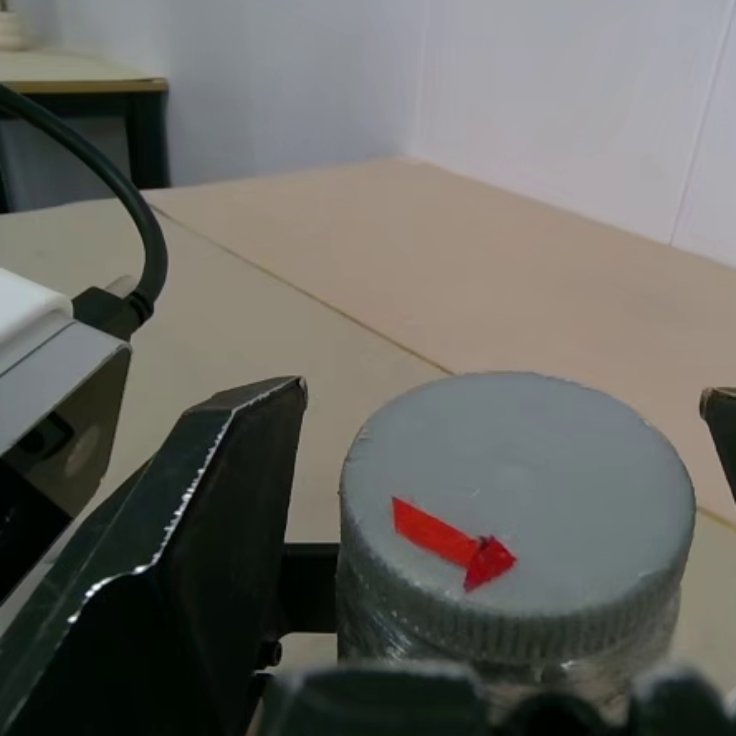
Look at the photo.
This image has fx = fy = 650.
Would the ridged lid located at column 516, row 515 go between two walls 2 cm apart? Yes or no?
No.
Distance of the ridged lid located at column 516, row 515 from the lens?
7.7 cm.
